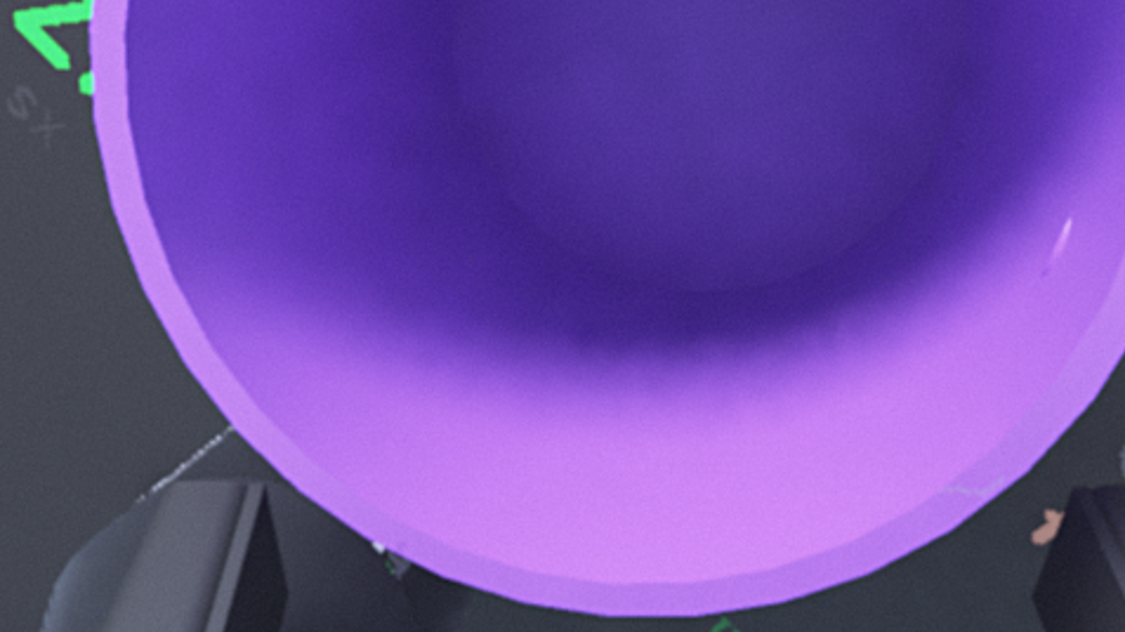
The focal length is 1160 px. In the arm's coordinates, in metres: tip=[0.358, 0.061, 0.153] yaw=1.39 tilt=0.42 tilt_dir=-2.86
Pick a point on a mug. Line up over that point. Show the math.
Mug: at (666, 130)
Going straight down, the gripper lands at: (718, 311)
Offset right in the image ≈ -0.009 m
Offset up in the image ≈ 0.029 m
Image right, in the arm's axes = (cos(yaw), sin(yaw)) = (cos(1.39), sin(1.39)) = (0.180, 0.984)
Image up, in the arm's axes = (-sin(yaw), cos(yaw)) = (-0.984, 0.180)
Move = offset right × image right + offset up × image up = -0.009 × (0.180, 0.984) + 0.029 × (-0.984, 0.180) = (-0.030, -0.004) m
Target = tip + move = (0.358, 0.061) + (-0.030, -0.004) = (0.328, 0.057) m
Distance to move = √((-0.030)² + (-0.004)²) = 0.030 m
Lined up already (within 0.02 m)? 0.030 ≥ 0.02, so no
